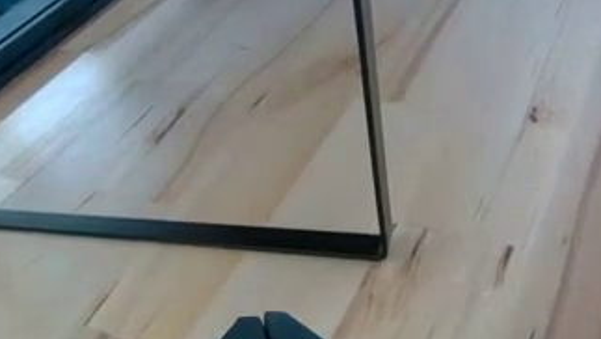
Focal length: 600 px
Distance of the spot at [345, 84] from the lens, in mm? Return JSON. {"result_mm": 294}
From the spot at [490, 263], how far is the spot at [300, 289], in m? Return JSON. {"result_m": 0.059}
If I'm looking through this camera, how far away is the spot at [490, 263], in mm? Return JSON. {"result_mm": 197}
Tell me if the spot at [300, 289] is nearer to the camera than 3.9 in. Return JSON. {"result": false}
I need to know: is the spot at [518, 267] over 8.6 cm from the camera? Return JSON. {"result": true}
